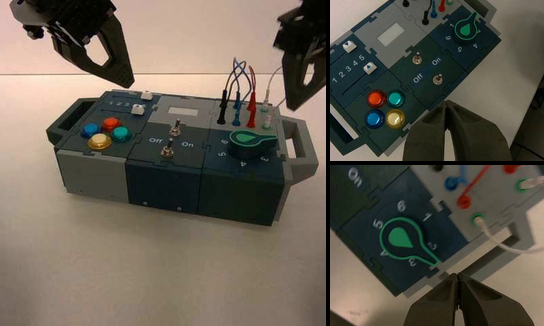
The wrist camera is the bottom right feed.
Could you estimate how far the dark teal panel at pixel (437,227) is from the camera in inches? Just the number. 7.6
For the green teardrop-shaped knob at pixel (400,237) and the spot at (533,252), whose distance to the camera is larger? spot at (533,252)
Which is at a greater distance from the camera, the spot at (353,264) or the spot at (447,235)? spot at (353,264)
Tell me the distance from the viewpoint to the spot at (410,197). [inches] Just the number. 7.3
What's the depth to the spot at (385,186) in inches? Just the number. 7.3
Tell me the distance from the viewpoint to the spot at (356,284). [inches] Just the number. 12.2
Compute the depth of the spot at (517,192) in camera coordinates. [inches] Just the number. 7.1
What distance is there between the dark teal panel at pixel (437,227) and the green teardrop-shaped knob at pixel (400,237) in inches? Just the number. 1.6
